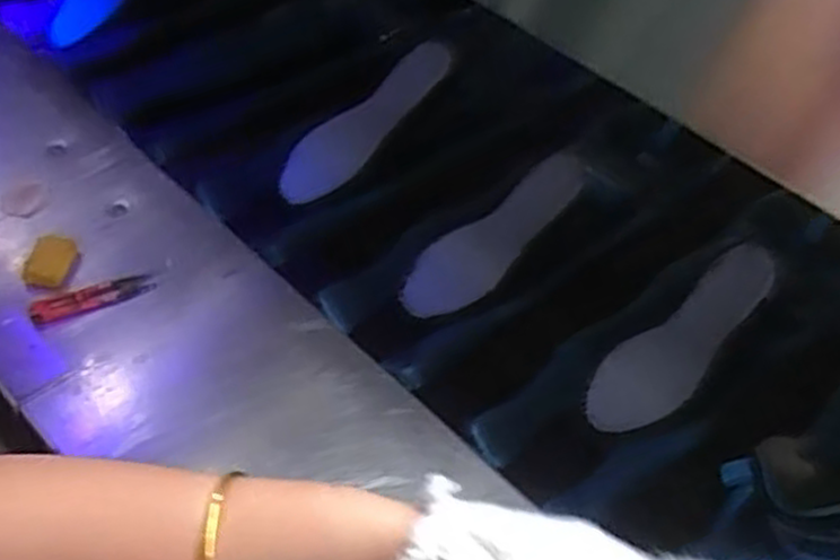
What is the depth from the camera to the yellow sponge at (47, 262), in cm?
73.7
